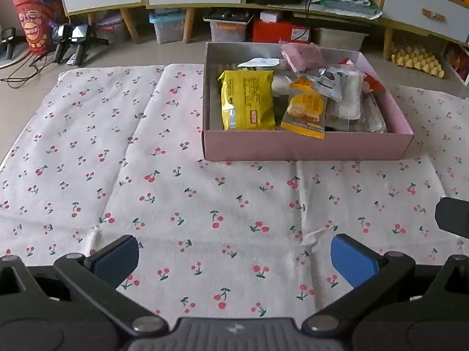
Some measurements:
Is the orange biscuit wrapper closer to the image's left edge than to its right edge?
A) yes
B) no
B
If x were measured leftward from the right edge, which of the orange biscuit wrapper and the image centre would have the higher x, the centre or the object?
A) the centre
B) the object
A
